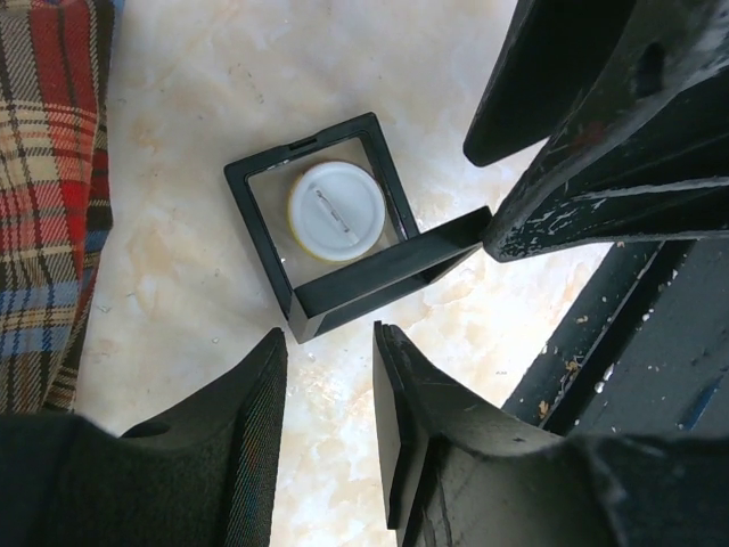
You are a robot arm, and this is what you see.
Give me the depth of the surface at <261, 120>. Answer in cm. Just the number.
20.8
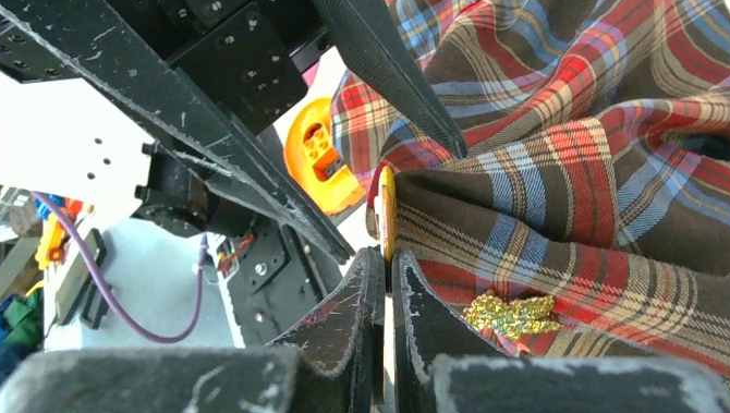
Give me the depth of the surface at <112, 134>. Answer in cm. Just the number.
45.7
